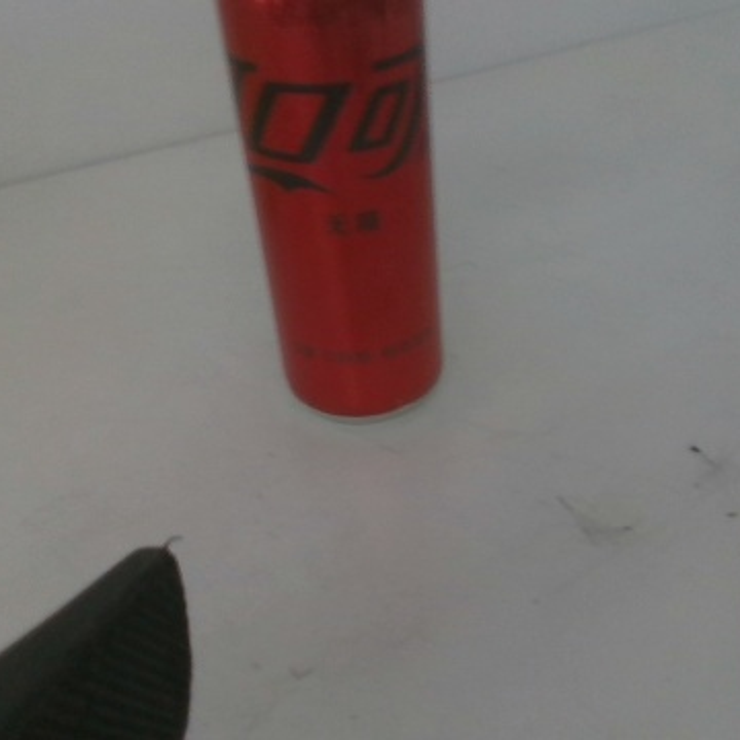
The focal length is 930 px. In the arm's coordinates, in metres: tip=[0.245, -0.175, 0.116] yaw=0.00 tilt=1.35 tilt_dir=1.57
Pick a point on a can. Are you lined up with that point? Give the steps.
Can: pixel (338, 227)
Where the gripper would land, going straight down: below the image
Error right in the image ≈ -0.032 m
Error up in the image ≈ 0.168 m
Image right, in the arm's axes = (cos(yaw), sin(yaw)) = (cos(0.00), sin(0.00)) = (1.000, 0.000)
Image up, in the arm's axes = (-sin(yaw), cos(yaw)) = (0.000, 1.000)
Move = error right · image right + error up · image up = -0.032 · (1.000, 0.000) + 0.168 · (0.000, 1.000) = (-0.032, 0.168) m
Target = tip + move = (0.245, -0.175) + (-0.032, 0.168) = (0.213, -0.007) m
Distance to move = √((-0.032)² + 0.168²) = 0.171 m
Lined up (within 0.02 m)? 0.171 ≥ 0.02, so no
